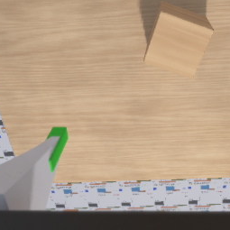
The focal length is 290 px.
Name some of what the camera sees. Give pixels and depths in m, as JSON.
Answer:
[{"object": "block", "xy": [178, 40], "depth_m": 0.268}]

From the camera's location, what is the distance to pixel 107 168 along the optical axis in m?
0.444

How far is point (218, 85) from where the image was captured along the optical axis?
13.77 inches

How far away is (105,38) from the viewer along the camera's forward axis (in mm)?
345

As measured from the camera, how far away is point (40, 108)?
409mm

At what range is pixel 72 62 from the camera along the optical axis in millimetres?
367

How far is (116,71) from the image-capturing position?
0.364 m

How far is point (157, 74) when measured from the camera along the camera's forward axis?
0.356m

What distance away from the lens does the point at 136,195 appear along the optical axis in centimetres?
136.1
